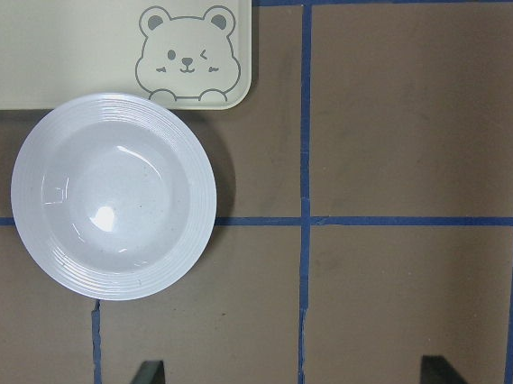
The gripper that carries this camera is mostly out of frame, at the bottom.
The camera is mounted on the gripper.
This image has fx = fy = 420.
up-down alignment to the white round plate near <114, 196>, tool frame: Up by 5.2 centimetres.
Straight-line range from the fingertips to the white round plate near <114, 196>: 37.0 centimetres.
